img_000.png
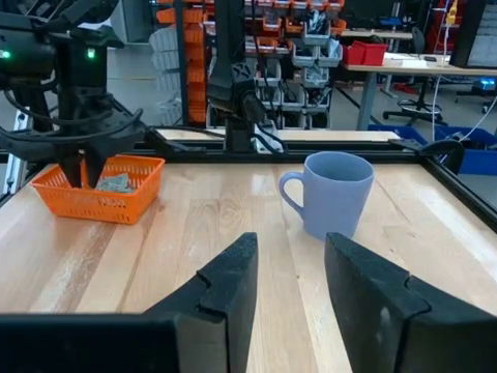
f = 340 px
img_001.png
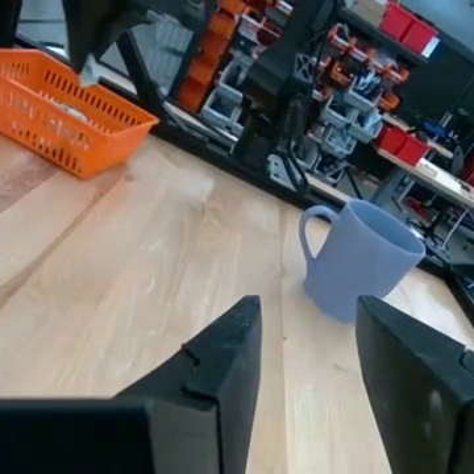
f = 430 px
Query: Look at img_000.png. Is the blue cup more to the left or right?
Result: right
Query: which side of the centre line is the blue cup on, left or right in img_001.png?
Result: right
